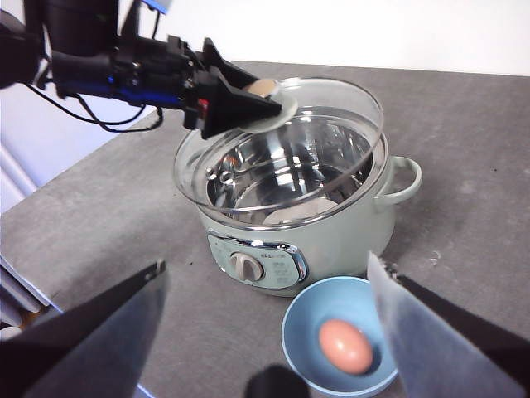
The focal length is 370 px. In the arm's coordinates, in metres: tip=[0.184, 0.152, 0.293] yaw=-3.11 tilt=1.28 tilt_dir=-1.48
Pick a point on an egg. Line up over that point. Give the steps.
Egg: at (344, 346)
Going straight down, the gripper lands: below the image
Offset right in the image ≈ 0.027 m
Offset up in the image ≈ 0.104 m
Image right, in the arm's axes = (cos(yaw), sin(yaw)) = (cos(-3.11), sin(-3.11)) = (-1.000, -0.032)
Image up, in the arm's axes = (-sin(yaw), cos(yaw)) = (0.032, -1.000)
Move = offset right × image right + offset up × image up = 0.027 × (-1.000, -0.032) + 0.104 × (0.032, -1.000) = (-0.024, -0.105) m
New position = tip + move = (0.184, 0.152) + (-0.024, -0.105) = (0.160, 0.047) m
Length of the move = √((-0.024)² + (-0.105)²) = 0.108 m
Lined up to begin with (within 0.02 m)? 0.108 ≥ 0.02, so no
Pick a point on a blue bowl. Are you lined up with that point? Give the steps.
Blue bowl: at (339, 298)
Going straight down, the gripper lands: below the image
Offset right in the image ≈ 0.031 m
Offset up in the image ≈ 0.161 m
Image right, in the arm's axes = (cos(yaw), sin(yaw)) = (cos(-3.11), sin(-3.11)) = (-1.000, -0.032)
Image up, in the arm's axes = (-sin(yaw), cos(yaw)) = (0.032, -1.000)
Move = offset right × image right + offset up × image up = 0.031 × (-1.000, -0.032) + 0.161 × (0.032, -1.000) = (-0.026, -0.162) m
New position = tip + move = (0.184, 0.152) + (-0.026, -0.162) = (0.158, -0.010) m
Length of the move = √((-0.026)² + (-0.162)²) = 0.164 m
Lined up (within 0.02 m)? 0.164 ≥ 0.02, so no
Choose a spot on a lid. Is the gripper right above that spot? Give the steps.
Lid: at (284, 166)
Going straight down, the gripper lands: below the image
Offset right in the image ≈ -0.017 m
Offset up in the image ≈ 0.358 m
Image right, in the arm's axes = (cos(yaw), sin(yaw)) = (cos(-3.11), sin(-3.11)) = (-1.000, -0.032)
Image up, in the arm's axes = (-sin(yaw), cos(yaw)) = (0.032, -1.000)
Move = offset right × image right + offset up × image up = -0.017 × (-1.000, -0.032) + 0.358 × (0.032, -1.000) = (0.028, -0.357) m
New position = tip + move = (0.184, 0.152) + (0.028, -0.357) = (0.212, -0.205) m
Length of the move = √(0.028² + (-0.357)²) = 0.358 m
Lined up (within 0.02 m)? 0.358 ≥ 0.02, so no
